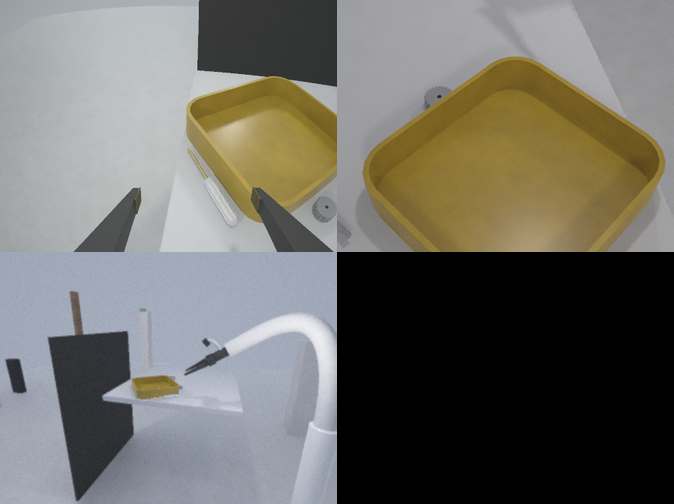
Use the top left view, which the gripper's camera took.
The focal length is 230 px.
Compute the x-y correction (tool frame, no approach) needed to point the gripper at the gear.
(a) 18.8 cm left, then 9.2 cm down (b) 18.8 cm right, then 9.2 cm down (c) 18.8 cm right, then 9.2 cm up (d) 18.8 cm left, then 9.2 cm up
(b)
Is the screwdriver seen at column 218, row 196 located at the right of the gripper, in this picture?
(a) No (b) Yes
(b)
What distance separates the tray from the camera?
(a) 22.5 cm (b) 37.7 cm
(b)
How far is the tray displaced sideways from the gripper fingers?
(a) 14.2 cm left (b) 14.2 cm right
(b)
